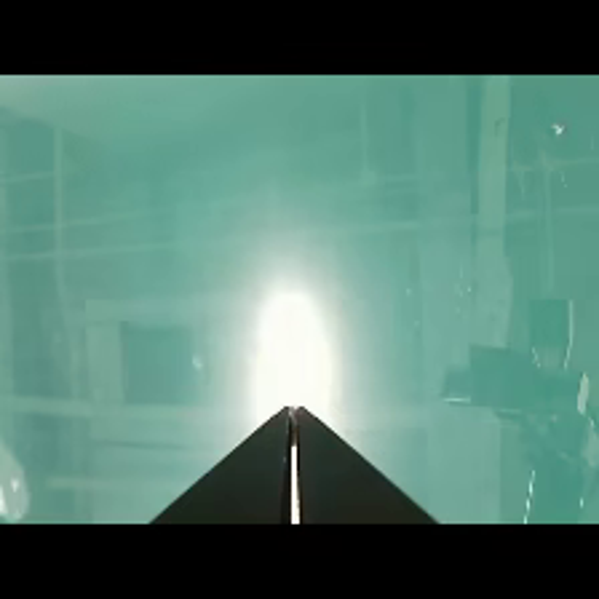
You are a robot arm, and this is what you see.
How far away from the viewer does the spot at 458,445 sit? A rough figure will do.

33 centimeters

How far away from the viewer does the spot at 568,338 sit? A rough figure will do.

31 centimeters

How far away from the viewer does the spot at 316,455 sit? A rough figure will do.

14 centimeters

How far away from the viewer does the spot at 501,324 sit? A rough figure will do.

32 centimeters

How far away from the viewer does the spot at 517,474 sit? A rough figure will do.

32 centimeters

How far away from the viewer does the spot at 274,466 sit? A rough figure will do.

13 centimeters

